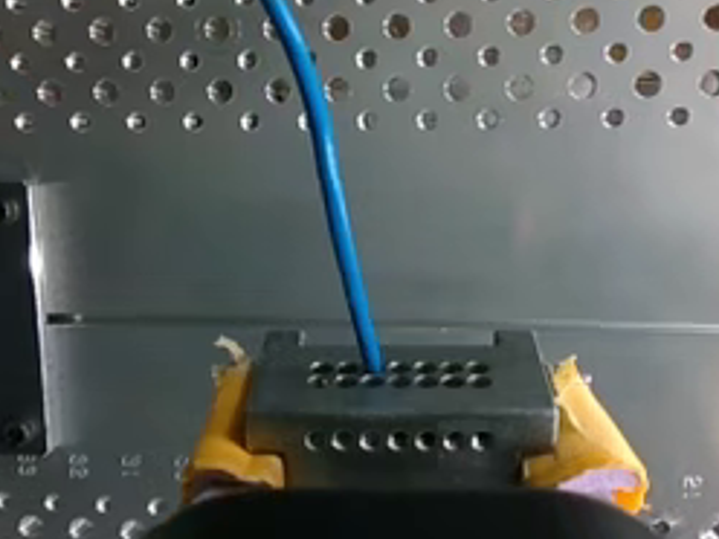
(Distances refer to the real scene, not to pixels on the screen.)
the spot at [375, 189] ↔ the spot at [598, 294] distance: 3 inches
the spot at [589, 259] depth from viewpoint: 11 inches
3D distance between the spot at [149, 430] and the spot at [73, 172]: 4 inches
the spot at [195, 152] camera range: 12 inches
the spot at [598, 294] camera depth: 11 inches
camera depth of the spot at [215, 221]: 12 inches
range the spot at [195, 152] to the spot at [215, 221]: 1 inch
